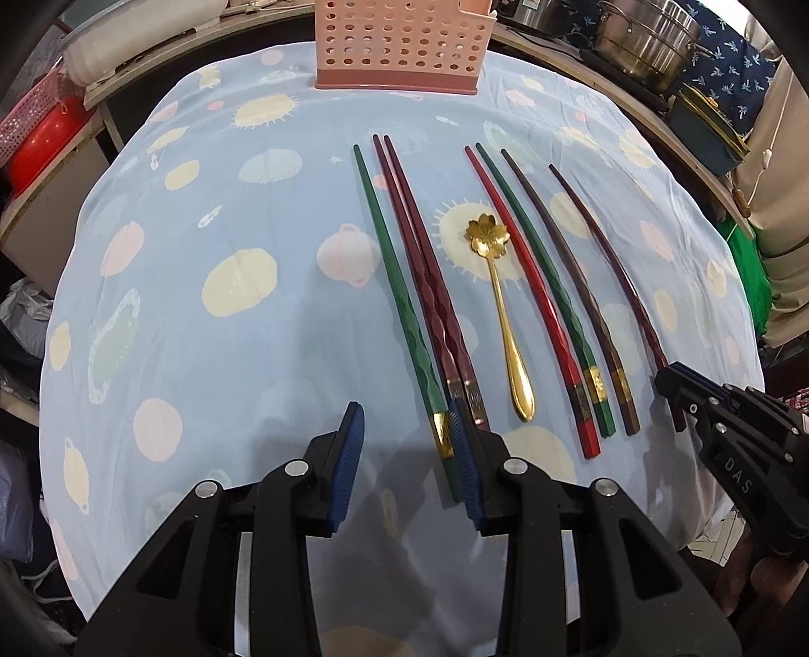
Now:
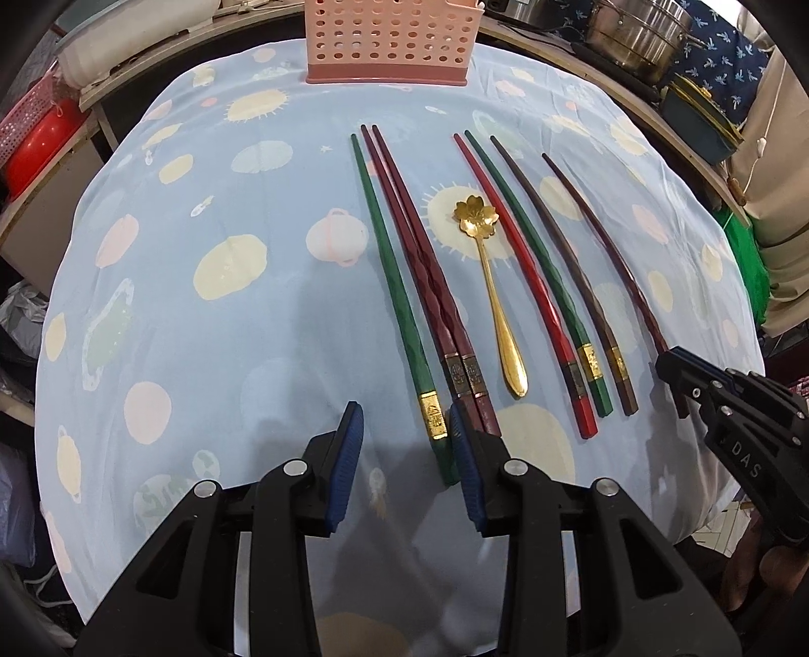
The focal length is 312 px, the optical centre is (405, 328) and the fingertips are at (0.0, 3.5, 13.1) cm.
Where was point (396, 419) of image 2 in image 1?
[405, 440]
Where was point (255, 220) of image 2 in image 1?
[261, 233]
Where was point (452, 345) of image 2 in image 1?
[455, 370]
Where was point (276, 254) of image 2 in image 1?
[286, 271]
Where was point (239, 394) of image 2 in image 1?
[252, 416]
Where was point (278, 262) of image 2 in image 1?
[288, 279]
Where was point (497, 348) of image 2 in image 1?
[507, 373]
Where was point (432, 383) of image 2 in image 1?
[443, 403]
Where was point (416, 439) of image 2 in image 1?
[426, 459]
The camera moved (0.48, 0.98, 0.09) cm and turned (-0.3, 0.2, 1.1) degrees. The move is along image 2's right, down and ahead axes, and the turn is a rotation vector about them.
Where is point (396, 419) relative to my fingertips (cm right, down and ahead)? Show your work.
Same point in image 1: (405, 440)
Lens distortion: too large to triangulate
Estimated depth ≈ 12.6 cm
Right of the camera = (x − centre x) × depth / focal length = (396 − 405) × 12.6 / 312 = -0.4 cm
Down from the camera = (y − centre y) × depth / focal length = (419 − 328) × 12.6 / 312 = 3.7 cm
From the fingertips = (right, down, depth) − fingertips = (-0.4, 3.7, 12.6) − (0.0, 3.5, 13.1) = (-0.4, 0.2, -0.5) cm
Between the fingers? yes
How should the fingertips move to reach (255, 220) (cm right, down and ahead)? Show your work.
Same point in image 1: (261, 233)
Lens distortion: too large to triangulate
Estimated depth ≈ 16.4 cm
Right of the camera ≈ -9.0 cm
Down from the camera ≈ -6.5 cm
From the fingertips = (right, down, depth) − fingertips = (-9.0, -6.5, 16.4) − (0.0, 3.5, 13.1) = (-9.0, -10.0, 3.3) cm
Between the fingers? no
